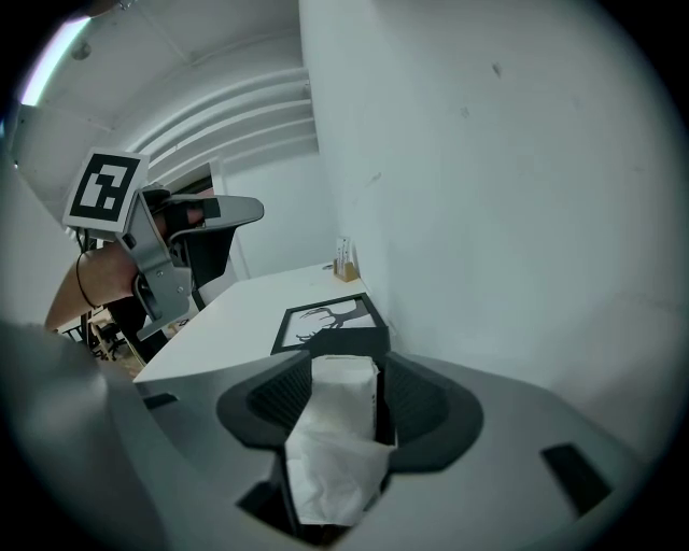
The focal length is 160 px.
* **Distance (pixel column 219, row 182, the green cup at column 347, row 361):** Not visible.
* **which nearer the box at column 350, row 342 vs pixel column 277, row 267:** The box at column 350, row 342.
